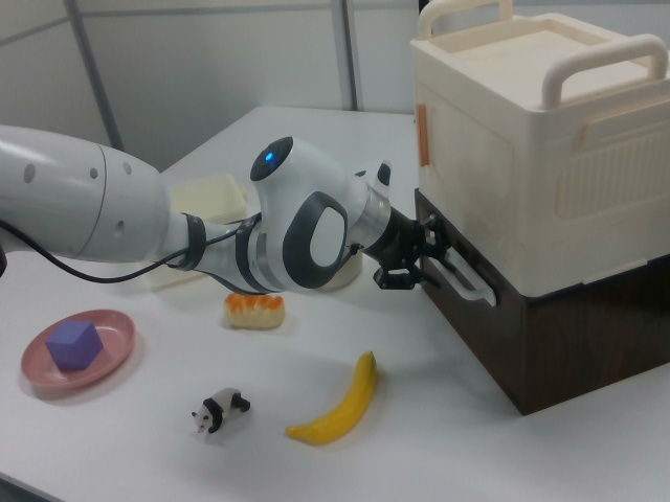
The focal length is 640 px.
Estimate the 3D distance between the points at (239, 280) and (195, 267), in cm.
5.8
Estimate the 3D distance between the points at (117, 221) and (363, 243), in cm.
34.6
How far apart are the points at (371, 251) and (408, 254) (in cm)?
7.7
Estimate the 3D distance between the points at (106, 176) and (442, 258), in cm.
52.1
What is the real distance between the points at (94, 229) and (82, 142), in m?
0.08
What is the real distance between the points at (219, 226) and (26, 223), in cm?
29.0
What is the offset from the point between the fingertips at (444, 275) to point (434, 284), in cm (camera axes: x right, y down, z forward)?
-1.6, 1.4, -1.2
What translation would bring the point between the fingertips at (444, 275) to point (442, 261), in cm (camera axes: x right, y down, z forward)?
-0.9, -2.1, -3.3
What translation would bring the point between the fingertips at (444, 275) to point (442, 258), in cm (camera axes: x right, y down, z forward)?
-1.0, -2.6, -3.8
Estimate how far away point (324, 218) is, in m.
0.72
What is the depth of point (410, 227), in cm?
86.4
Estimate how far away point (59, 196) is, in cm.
52.6
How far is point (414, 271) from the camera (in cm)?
91.3
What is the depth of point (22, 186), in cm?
51.0
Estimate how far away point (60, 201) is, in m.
0.53
